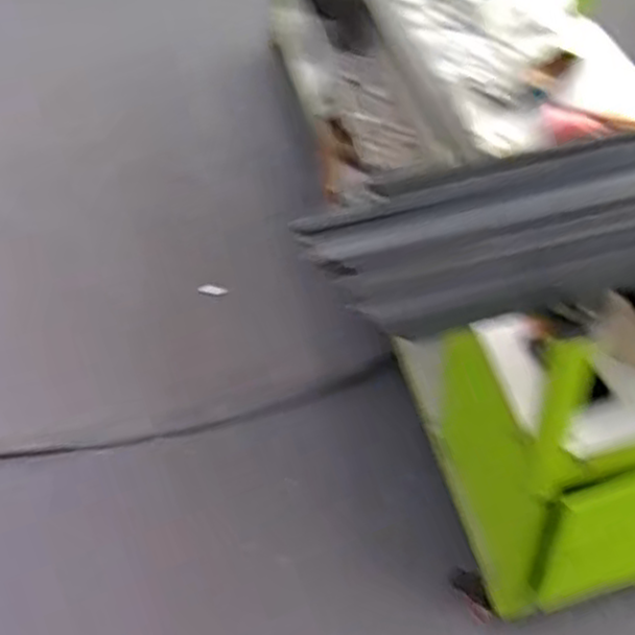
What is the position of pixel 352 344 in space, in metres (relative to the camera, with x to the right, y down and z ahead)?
(0.090, 0.070, 1.911)

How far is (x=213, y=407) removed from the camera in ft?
6.71

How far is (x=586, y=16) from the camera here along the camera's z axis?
183.6cm

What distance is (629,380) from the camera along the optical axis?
1.15 metres

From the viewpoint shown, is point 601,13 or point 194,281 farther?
point 194,281

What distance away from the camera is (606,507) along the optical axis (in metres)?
1.16

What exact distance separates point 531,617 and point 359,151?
924mm

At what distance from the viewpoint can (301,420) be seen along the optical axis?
199.6 centimetres

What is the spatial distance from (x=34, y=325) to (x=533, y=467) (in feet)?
5.26

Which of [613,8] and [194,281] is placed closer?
[613,8]

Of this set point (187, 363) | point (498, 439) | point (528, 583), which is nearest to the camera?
point (498, 439)

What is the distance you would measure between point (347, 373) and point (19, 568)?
931mm

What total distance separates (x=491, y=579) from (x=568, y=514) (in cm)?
31.7

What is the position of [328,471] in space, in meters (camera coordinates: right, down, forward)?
(0.032, 0.389, 1.965)

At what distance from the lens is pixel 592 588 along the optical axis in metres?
1.27

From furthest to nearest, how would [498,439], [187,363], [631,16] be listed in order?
1. [187,363]
2. [631,16]
3. [498,439]

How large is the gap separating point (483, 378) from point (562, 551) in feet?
1.03

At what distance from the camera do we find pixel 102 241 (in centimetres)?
239.9

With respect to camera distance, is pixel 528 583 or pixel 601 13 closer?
pixel 528 583

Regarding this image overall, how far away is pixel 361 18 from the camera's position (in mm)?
1575

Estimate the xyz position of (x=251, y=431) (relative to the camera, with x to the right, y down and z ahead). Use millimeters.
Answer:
(-162, 296, 2022)

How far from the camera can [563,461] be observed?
1090 mm

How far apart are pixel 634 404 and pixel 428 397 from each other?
0.70 m
